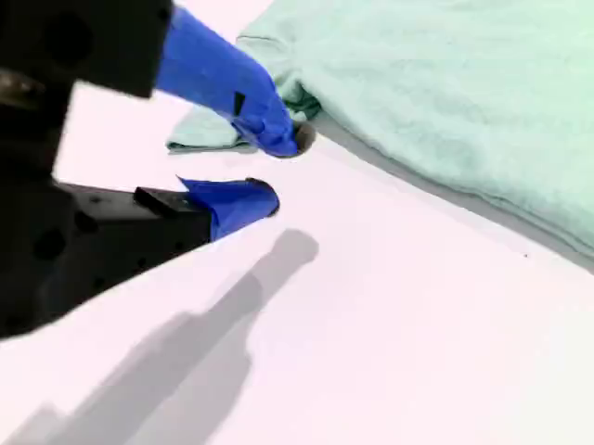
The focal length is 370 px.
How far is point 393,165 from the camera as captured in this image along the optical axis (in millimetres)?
183

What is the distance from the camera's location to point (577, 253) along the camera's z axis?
14.4 centimetres

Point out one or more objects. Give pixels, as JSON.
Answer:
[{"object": "t-shirt", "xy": [445, 101]}]
